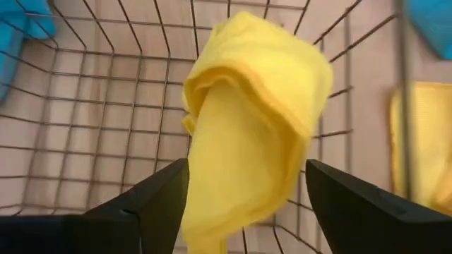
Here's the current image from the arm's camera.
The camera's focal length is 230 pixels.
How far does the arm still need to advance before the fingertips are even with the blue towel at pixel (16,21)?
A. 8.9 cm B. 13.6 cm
B
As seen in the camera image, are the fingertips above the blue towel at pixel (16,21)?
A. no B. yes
A
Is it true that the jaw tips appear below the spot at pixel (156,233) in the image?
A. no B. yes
A
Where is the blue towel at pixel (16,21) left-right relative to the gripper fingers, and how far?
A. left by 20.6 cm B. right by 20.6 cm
A
